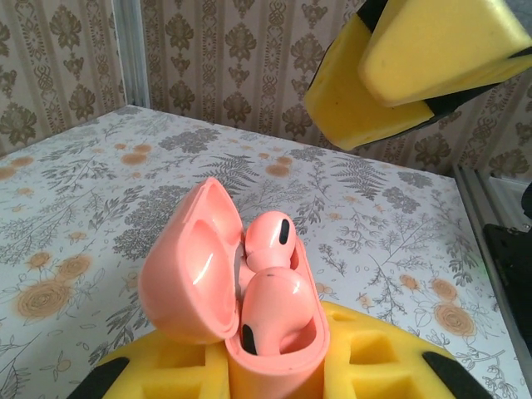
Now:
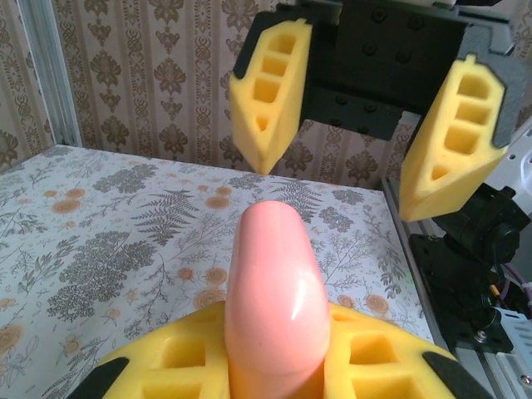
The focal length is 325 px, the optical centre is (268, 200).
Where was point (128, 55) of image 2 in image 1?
[202, 18]
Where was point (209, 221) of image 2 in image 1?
[269, 187]
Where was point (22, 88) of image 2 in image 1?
[102, 47]
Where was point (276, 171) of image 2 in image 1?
[339, 147]
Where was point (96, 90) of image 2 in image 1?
[168, 53]
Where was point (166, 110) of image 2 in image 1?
[233, 77]
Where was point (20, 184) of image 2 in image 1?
[94, 135]
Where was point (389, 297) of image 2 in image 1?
[458, 284]
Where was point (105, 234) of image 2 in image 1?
[168, 188]
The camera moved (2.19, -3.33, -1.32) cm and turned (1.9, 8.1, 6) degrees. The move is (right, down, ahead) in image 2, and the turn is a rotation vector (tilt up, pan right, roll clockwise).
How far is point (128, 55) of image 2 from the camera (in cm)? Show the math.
Same point in image 1: (202, 18)
Lens distortion: small
Corrected for the turn = (202, 18) rotated by (-1.9, -8.1, -6) degrees = (135, 35)
Disparity in y = 35 - 55 = -20 px
Pixels from centre = 35 - 200 = -165 px
Depth = (focal length * move down - pixels from centre * move ahead) / disparity = (325 * (-3.33) - (-165) * (-1.32)) / (-20) = (-1082.25 - 217.8) / (-20) = -1300.05 / (-20) = 65.0 cm
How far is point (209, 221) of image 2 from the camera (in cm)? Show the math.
Same point in image 1: (269, 187)
Lens distortion: small
Corrected for the turn = (269, 187) rotated by (-1.9, -8.1, -6) degrees = (222, 200)
Disparity in y = 200 - 221 = -21 px
Pixels from centre = 200 - 200 = 0 px
Depth = (focal length * move down - pixels from centre * move ahead) / disparity = (325 * (-3.33) - 0 * (-1.32)) / (-21) = (-1082.25 - 0) / (-21) = -1082.25 / (-21) = 51.5 cm
